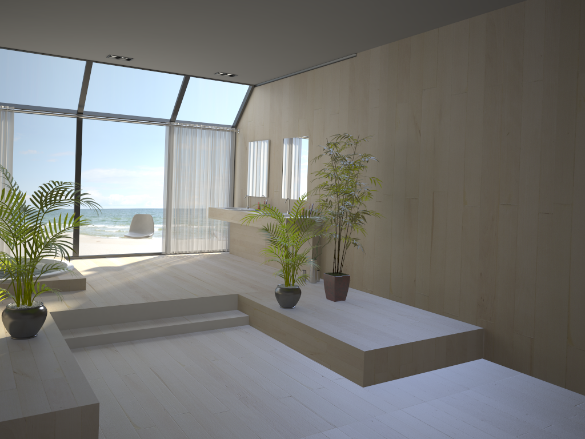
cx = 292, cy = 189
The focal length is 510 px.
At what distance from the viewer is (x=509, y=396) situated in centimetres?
359

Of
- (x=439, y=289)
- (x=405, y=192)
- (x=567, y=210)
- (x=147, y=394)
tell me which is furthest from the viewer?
(x=405, y=192)

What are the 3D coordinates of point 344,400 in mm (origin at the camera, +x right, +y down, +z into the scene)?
(356, 1438, 3443)

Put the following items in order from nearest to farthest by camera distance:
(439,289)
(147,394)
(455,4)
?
(147,394) → (455,4) → (439,289)

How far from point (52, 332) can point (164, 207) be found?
413 centimetres

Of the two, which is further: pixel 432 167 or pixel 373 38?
pixel 373 38

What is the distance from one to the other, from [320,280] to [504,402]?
304 centimetres

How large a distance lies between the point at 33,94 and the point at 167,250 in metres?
11.1

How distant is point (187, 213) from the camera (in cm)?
809

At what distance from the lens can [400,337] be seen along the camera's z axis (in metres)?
4.04

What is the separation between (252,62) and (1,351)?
4.43m

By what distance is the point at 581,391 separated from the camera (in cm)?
368

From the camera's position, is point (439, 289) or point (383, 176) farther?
point (383, 176)

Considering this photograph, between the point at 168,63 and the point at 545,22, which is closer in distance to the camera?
the point at 545,22

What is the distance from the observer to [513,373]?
4058 mm

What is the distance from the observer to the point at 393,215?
537 cm

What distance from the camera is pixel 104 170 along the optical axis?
56.5 ft

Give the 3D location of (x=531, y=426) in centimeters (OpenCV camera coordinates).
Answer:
(149, 148, 316)

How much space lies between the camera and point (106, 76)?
17.2 m

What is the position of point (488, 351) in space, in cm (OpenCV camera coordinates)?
(169, 139, 435)

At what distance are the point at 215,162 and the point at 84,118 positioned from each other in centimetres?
210

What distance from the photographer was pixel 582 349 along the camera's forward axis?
3.69 metres

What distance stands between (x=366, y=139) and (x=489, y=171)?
1683 millimetres
